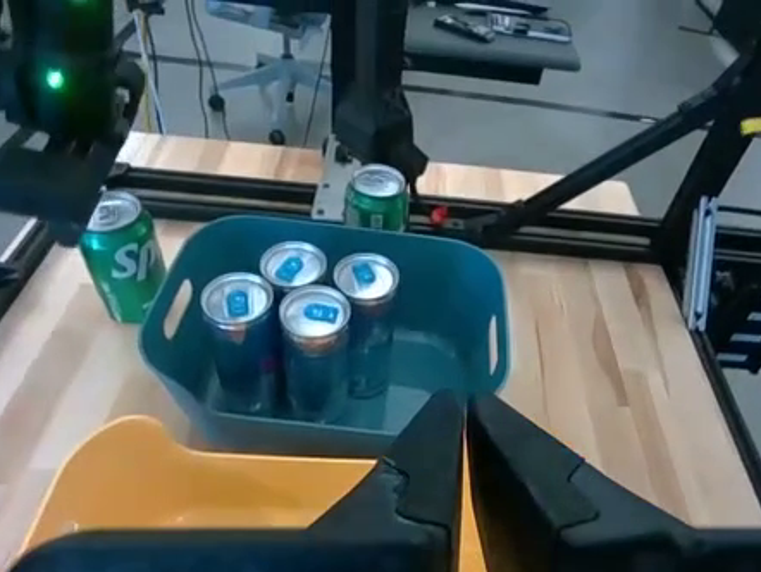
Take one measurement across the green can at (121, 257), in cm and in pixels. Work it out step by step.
Physical span ≈ 6.0 cm
Opposite edges: (89, 268), (157, 246)
Span in the image = √((157 − 89)² + (268 − 246)²) = 71 px
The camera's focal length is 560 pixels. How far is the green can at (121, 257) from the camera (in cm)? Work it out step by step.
Distance = focal length × physical span ÷ span in the image = 560 × 6.0 ÷ 71 = 47.3 cm
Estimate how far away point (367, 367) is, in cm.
48.8
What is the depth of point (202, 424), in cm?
43.1
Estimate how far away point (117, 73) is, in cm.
37.4
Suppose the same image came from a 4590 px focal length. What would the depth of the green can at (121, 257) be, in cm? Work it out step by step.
Distance = focal length × physical span ÷ span in the image = 4590 × 6.0 ÷ 71 = 387.9 cm
